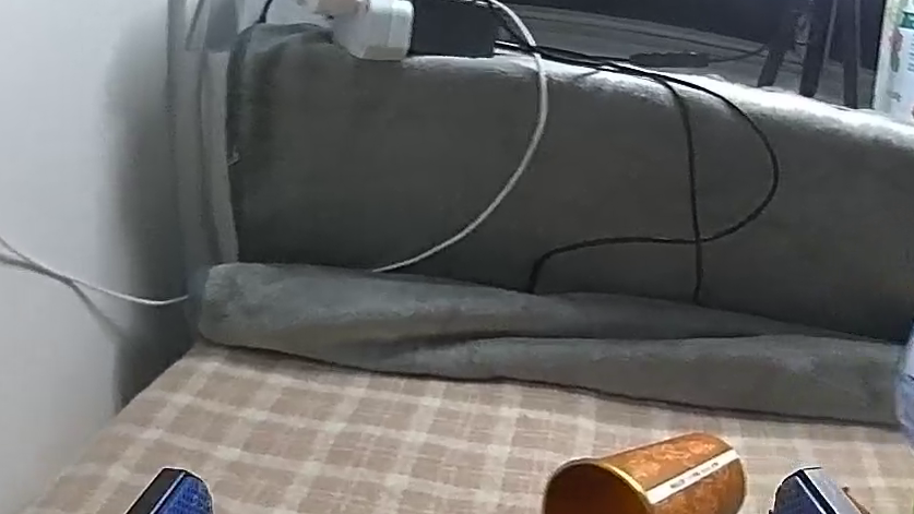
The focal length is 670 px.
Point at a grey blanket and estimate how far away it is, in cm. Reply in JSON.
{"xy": [643, 348], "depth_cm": 42.7}
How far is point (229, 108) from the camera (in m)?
0.432
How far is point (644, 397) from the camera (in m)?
0.430
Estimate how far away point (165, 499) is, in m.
0.091
